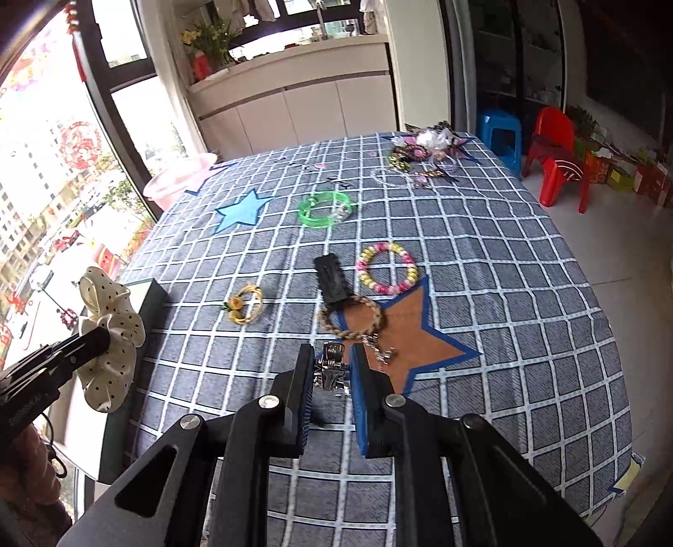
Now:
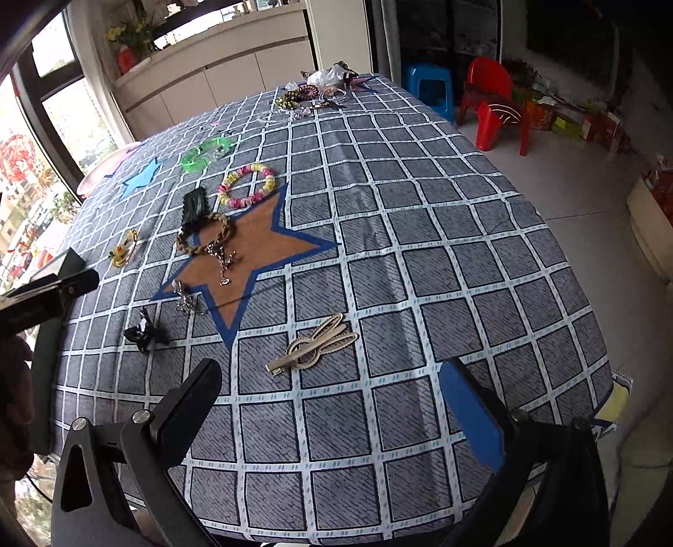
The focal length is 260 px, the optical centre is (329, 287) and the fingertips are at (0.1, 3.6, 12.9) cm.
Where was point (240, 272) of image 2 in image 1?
[398, 368]
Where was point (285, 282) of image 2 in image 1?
[440, 385]
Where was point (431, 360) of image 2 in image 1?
[531, 449]
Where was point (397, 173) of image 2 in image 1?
[517, 281]
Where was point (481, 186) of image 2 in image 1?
[576, 301]
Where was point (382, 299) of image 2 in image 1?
[508, 404]
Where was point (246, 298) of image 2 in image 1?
[406, 394]
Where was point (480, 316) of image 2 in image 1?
[563, 417]
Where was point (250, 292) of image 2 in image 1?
[409, 389]
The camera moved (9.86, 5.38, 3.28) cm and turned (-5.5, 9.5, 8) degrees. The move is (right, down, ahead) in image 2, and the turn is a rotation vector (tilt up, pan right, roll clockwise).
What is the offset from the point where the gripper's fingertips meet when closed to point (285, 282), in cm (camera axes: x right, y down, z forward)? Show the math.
In image 1: (440, 385)
Lens distortion: too large to triangulate
Depth ≈ 17.8 cm
Right of the camera = (x − centre x) × depth ÷ focal length = (285 − 329) × 17.8 ÷ 260 = -3.0 cm
Down from the camera = (y − centre y) × depth ÷ focal length = (282 − 287) × 17.8 ÷ 260 = -0.3 cm
From the fingertips = (right, down, depth) − fingertips = (-3.0, -0.3, 17.8) − (0.1, 3.6, 12.9) = (-3.1, -3.9, 4.9) cm
Between the fingers? no
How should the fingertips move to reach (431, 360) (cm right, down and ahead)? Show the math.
In image 1: (531, 449)
Lens distortion: too large to triangulate
Depth ≈ 13.6 cm
Right of the camera ≈ 5.8 cm
Down from the camera ≈ 4.2 cm
From the fingertips = (right, down, depth) − fingertips = (5.8, 4.2, 13.6) − (0.1, 3.6, 12.9) = (5.7, 0.6, 0.7) cm
Between the fingers? no
